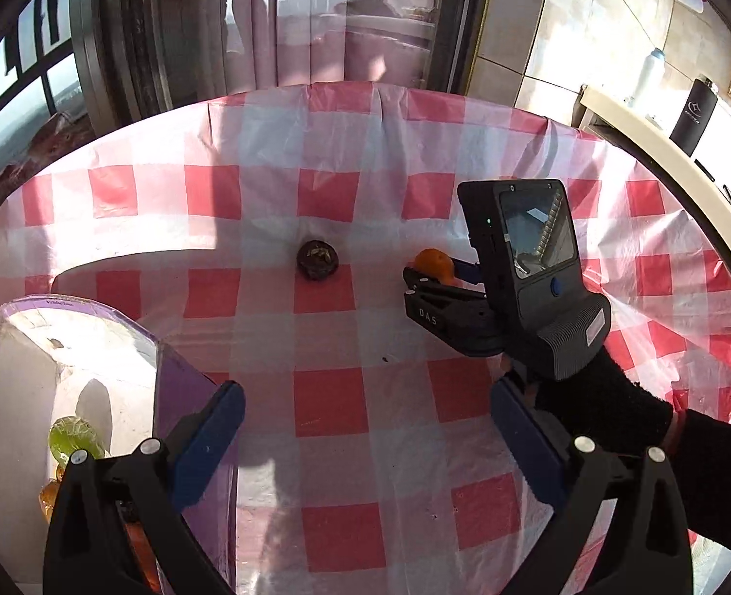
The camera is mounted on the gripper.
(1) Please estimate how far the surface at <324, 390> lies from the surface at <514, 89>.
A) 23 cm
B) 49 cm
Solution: B) 49 cm
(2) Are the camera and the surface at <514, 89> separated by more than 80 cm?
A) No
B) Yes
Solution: A) No
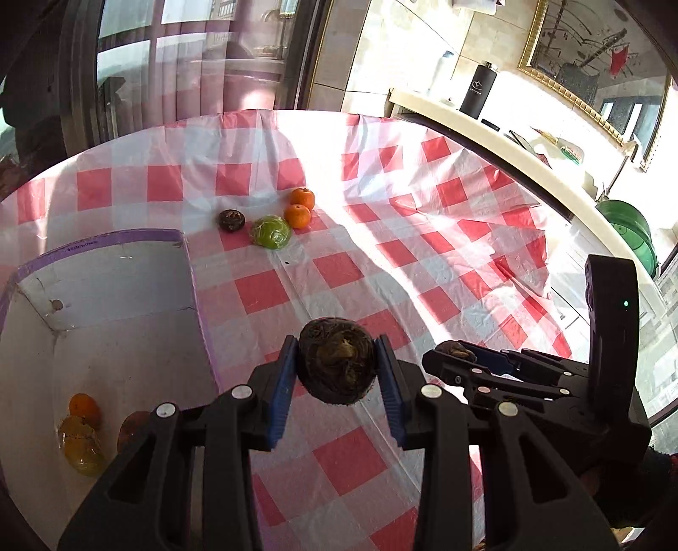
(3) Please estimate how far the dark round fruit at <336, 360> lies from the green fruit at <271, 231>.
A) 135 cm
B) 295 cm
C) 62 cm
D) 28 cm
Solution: D) 28 cm
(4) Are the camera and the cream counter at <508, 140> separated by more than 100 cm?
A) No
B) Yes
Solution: A) No
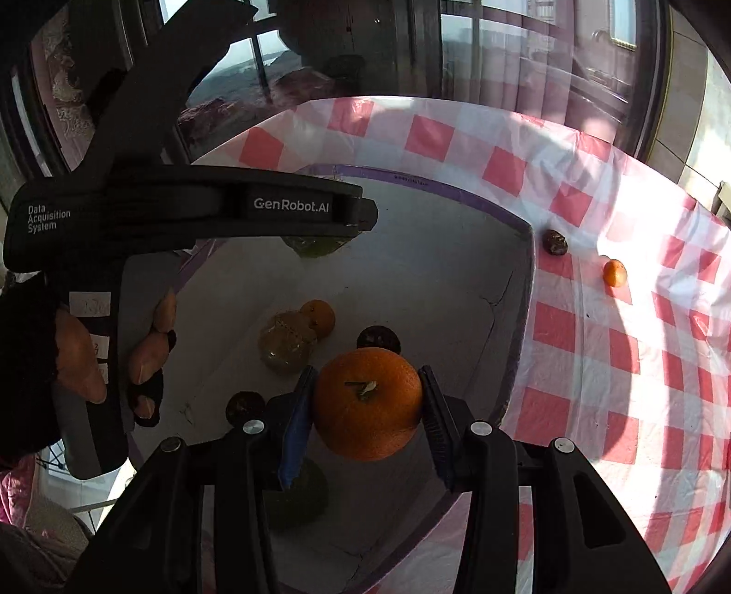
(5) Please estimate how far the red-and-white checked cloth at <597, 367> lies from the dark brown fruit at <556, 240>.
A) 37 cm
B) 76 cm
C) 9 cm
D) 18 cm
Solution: D) 18 cm
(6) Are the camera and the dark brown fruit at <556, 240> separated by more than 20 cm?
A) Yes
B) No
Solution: A) Yes
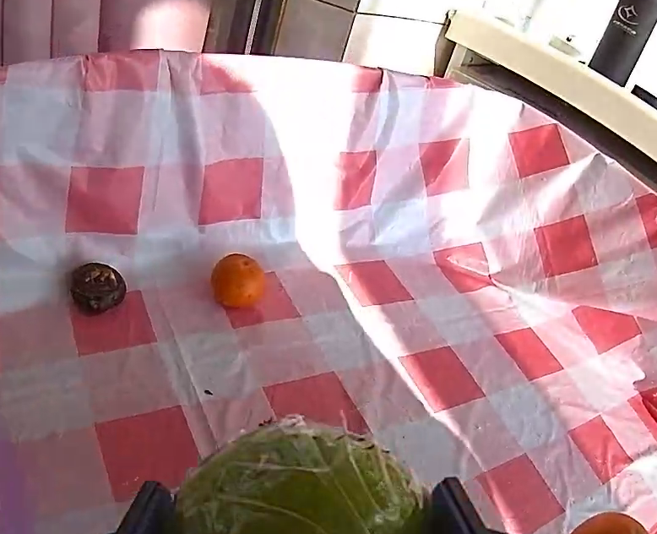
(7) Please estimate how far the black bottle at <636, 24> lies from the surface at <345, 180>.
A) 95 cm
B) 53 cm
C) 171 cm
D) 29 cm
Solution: B) 53 cm
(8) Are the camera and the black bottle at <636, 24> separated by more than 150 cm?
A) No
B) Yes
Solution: A) No
